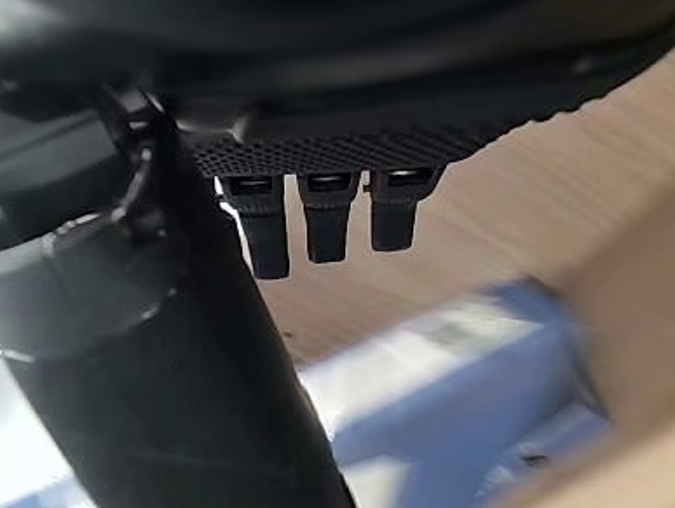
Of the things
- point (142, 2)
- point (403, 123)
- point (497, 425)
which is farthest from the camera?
point (497, 425)

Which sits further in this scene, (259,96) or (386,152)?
(386,152)

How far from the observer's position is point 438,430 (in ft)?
0.58

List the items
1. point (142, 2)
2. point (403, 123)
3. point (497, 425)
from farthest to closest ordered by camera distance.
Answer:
1. point (497, 425)
2. point (403, 123)
3. point (142, 2)

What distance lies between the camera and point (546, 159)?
1.787 ft

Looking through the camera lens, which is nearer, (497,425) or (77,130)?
(77,130)

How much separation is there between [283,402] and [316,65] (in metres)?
0.04

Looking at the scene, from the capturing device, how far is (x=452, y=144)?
0.09 metres

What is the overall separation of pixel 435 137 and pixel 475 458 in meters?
0.15

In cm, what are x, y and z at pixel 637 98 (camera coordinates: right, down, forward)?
(25.7, -13.2, 51.3)

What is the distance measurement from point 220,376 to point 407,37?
0.04 meters

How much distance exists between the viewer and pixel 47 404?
57 mm

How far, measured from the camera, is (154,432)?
0.196 feet

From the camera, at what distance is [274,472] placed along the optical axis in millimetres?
68

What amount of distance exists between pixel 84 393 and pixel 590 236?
0.60 m

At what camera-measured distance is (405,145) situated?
8.4cm

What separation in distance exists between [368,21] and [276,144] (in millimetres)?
29

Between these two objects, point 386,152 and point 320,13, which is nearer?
point 320,13

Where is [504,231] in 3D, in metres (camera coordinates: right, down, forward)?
(0.173, -0.022, 0.586)

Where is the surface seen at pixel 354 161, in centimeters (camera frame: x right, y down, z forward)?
(0.3, -1.5, 9.0)

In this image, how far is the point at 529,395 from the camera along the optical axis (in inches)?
7.30

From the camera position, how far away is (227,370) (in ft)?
0.20
